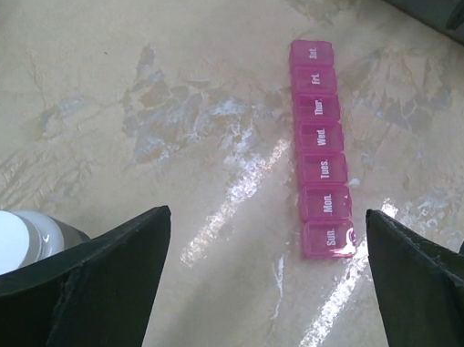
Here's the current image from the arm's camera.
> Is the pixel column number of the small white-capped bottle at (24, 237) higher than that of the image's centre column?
no
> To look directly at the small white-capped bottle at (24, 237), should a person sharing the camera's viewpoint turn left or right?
left
